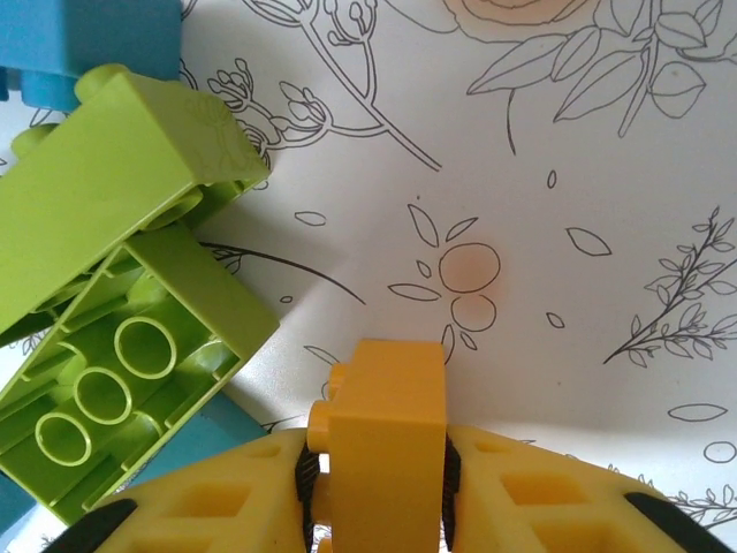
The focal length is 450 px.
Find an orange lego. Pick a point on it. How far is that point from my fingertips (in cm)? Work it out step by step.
Where the fingertips would meet: at (377, 447), depth ≈ 9.3 cm
Orange lego: at (380, 429), depth ≈ 7.2 cm
Forward = object depth − fingertip depth = 7.2 − 9.3 = -2.1 cm
Right of the fingertips ≈ 0.0 cm
Down from the fingertips ≈ -1.1 cm
Total distance = √(forward² + right² + down²) = √((-2.1)² + 0.0² + (-1.1)²) = 2.4 cm
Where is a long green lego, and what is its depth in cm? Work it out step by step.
Location: (162, 325)
Opposite edges: (61, 315), (176, 430)
Size in pixels = √((176 − 61)² + (430 − 315)²) = 163 px
Physical size ≈ 3.1 cm
Depth = focal length × physical size ÷ size in pixels = 450 × 3.1 ÷ 163 = 8.6 cm
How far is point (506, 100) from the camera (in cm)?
8.6
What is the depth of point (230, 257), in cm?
10.2
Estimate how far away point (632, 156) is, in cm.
8.5
